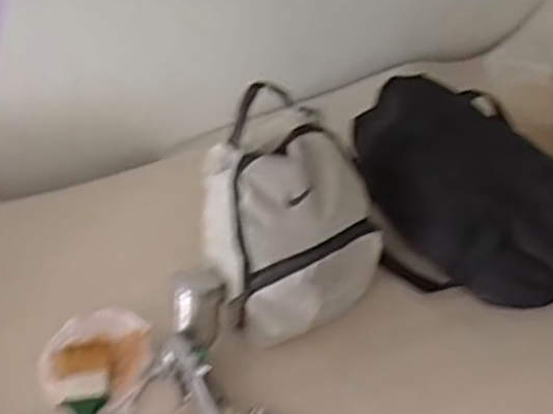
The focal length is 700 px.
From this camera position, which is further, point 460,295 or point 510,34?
point 510,34

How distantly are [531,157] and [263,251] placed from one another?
0.509m

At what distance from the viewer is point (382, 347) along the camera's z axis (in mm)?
1096

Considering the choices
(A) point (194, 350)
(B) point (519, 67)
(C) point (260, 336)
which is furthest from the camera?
(B) point (519, 67)

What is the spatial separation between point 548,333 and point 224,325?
1.671 feet

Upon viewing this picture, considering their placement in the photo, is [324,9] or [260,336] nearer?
[260,336]

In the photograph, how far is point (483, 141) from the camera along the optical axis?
115.3 centimetres

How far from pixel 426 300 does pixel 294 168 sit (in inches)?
14.76

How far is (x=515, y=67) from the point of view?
139.8cm

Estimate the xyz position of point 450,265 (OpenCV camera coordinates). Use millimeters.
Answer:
(279, 95, 1122)

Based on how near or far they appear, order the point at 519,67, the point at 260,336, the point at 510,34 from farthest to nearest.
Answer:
the point at 510,34 > the point at 519,67 > the point at 260,336

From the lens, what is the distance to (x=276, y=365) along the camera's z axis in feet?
3.534

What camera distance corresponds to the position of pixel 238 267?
977 millimetres

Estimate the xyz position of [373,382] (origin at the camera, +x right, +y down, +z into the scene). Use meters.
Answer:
(0.147, 0.265, 1.053)

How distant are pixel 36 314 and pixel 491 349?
0.754 m

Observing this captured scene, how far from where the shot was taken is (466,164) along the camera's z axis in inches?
42.92

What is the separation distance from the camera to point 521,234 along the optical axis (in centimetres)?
106.0

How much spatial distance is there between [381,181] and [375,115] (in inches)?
7.27

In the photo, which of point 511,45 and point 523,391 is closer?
point 523,391

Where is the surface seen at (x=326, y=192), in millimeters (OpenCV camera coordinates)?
(67, -20, 939)

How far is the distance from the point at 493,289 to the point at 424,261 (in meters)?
0.130

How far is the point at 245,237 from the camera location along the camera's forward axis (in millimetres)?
927

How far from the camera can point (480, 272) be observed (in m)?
1.105
